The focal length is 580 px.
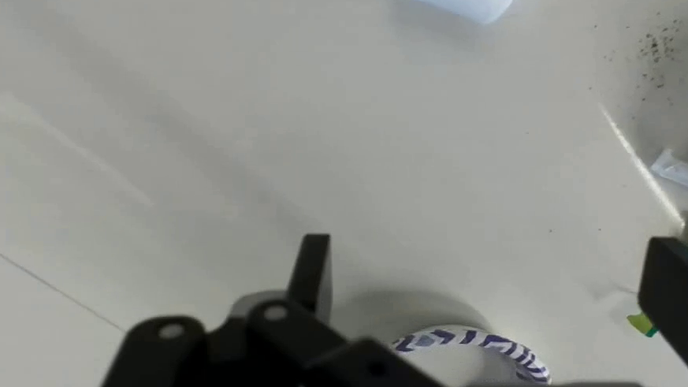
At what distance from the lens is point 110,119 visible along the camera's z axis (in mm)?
365

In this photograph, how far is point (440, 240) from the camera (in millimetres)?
397

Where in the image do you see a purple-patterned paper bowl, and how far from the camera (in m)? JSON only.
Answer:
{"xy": [466, 336], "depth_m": 0.401}

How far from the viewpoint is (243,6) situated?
315mm

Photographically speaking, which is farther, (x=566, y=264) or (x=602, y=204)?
(x=566, y=264)

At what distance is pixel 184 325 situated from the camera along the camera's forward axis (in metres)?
0.112

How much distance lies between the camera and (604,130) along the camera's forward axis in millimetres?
339

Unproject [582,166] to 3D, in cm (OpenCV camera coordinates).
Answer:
(15.0, -1.7, 35.4)

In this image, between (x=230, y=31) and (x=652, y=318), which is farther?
(x=230, y=31)

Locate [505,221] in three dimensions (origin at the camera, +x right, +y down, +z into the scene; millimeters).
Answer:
(109, 19, 384)

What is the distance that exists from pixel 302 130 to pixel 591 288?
239 mm

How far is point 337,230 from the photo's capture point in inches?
15.76

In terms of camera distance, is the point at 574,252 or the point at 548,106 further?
the point at 574,252

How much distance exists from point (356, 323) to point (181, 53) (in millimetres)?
240

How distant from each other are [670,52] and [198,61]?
26.3cm

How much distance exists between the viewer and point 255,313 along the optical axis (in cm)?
11.6

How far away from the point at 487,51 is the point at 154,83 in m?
0.194

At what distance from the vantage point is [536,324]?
1.435 ft
